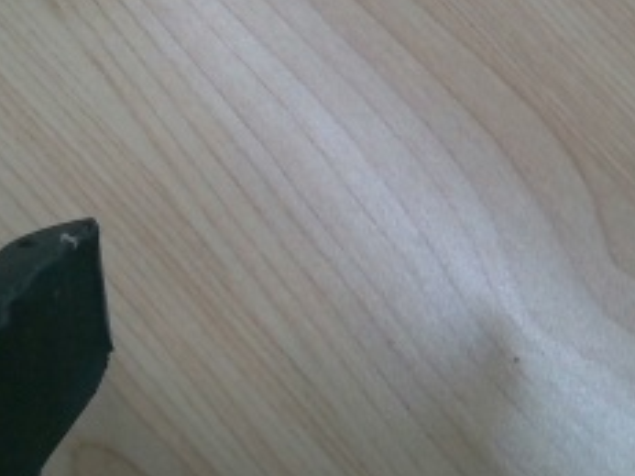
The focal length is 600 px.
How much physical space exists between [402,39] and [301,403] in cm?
9.5

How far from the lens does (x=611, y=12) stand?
15.7cm

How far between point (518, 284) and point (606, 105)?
2.12 inches

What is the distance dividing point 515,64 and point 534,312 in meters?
0.065

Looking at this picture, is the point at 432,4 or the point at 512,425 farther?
the point at 432,4

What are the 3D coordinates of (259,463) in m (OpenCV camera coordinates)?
(-0.012, 0.049, 0.132)

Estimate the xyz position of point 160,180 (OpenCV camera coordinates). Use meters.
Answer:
(-0.038, -0.014, 0.147)

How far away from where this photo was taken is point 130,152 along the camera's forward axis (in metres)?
0.148

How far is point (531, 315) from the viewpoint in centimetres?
13.9

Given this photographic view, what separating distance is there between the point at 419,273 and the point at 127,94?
0.282 ft

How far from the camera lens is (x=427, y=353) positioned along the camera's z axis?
13.7 centimetres

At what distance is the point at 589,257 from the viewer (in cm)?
14.2

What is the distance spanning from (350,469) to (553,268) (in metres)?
0.066

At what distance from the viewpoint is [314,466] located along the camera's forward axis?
132 mm

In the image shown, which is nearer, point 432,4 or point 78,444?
point 78,444

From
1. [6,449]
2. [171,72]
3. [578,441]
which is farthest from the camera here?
[171,72]

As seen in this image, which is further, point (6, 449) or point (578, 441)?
point (578, 441)

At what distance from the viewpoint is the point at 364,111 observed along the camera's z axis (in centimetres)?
15.1

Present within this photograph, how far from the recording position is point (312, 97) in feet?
0.498

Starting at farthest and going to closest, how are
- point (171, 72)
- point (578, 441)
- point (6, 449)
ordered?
point (171, 72) → point (578, 441) → point (6, 449)

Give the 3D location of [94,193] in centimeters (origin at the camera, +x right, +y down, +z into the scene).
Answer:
(-5.4, -1.1, 14.6)

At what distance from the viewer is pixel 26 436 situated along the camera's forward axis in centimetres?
7.1
